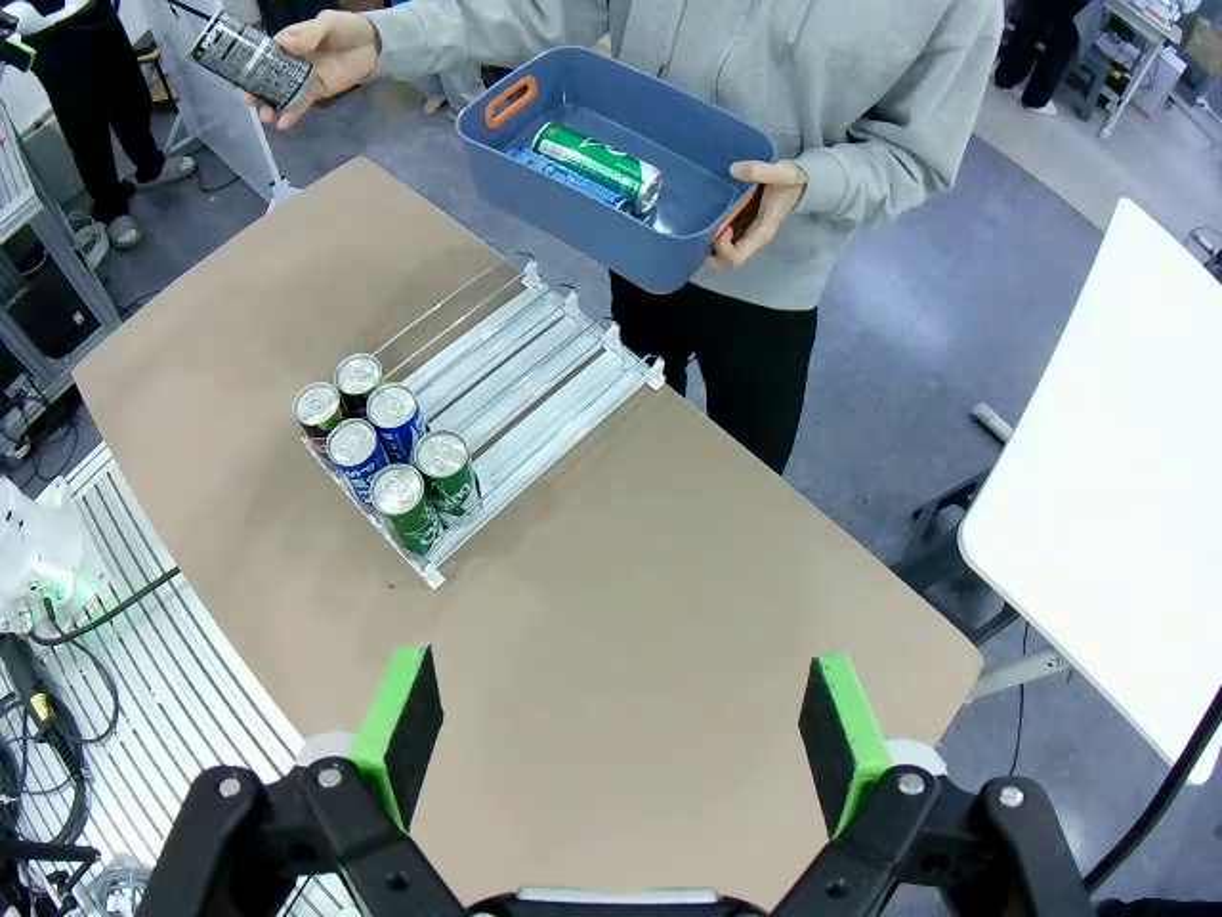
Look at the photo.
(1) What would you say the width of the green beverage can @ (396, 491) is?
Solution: I'd say 4.5 cm.
